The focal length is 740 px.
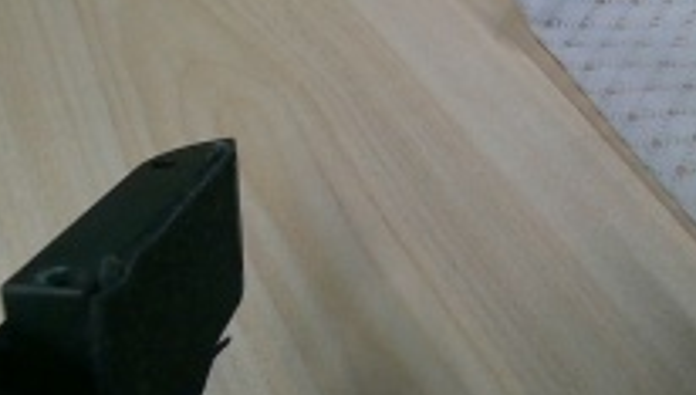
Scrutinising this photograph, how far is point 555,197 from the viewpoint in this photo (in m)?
0.130

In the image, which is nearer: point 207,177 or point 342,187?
point 207,177

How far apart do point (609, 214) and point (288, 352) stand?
60mm

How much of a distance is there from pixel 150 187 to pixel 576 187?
0.260 feet

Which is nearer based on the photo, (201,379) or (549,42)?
(201,379)

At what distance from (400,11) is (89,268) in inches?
4.20

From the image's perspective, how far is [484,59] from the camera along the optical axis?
0.483 feet

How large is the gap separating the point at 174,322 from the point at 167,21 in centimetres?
10.6

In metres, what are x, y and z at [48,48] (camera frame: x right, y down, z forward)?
(-0.065, -0.033, 0.168)

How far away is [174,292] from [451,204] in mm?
68

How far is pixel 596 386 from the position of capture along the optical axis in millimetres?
114

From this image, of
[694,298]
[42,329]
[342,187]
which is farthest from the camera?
[342,187]

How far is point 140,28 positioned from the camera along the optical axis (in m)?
0.167

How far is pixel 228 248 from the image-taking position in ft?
0.293

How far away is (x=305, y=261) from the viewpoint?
0.133m

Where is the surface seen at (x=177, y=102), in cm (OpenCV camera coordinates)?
(-3.4, -2.0, 15.5)

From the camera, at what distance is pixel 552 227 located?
0.128 meters

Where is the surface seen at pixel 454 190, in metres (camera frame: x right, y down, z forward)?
(0.020, -0.001, 0.135)

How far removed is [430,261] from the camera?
0.423 ft

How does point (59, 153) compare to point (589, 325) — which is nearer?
point (589, 325)

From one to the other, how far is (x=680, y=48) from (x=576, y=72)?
0.022m

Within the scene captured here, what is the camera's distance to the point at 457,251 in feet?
0.423

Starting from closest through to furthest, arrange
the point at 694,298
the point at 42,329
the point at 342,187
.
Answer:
the point at 42,329 → the point at 694,298 → the point at 342,187
